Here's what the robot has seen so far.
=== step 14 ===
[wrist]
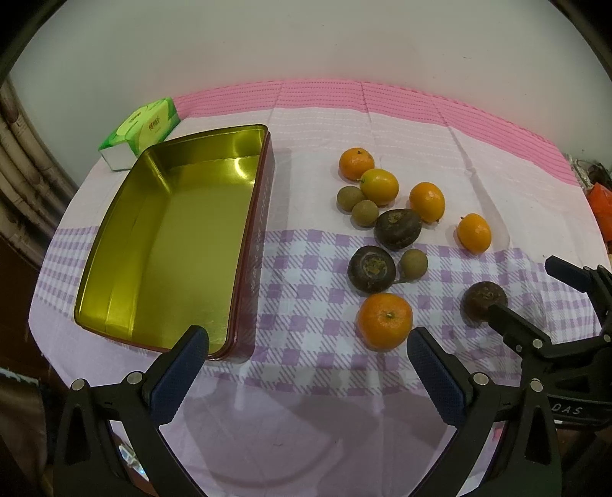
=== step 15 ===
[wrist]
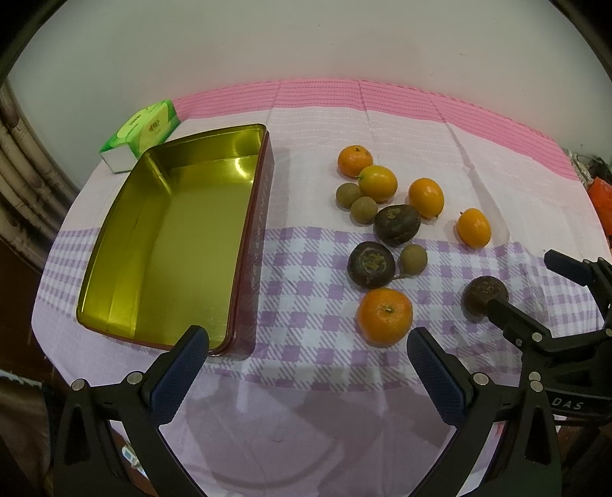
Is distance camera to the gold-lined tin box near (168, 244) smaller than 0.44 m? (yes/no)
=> yes
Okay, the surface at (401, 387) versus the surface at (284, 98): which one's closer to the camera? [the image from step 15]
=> The surface at (401, 387) is closer.
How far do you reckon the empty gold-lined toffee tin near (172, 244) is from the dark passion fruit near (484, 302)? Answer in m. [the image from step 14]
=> About 0.297 m.
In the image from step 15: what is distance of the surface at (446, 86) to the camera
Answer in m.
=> Close to 0.338 m.
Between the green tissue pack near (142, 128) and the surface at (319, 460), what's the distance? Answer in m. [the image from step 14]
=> Best guess: 0.456 m.
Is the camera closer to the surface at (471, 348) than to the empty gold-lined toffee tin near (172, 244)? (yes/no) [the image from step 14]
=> yes
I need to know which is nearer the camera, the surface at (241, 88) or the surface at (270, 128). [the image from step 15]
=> Looks like the surface at (270, 128).
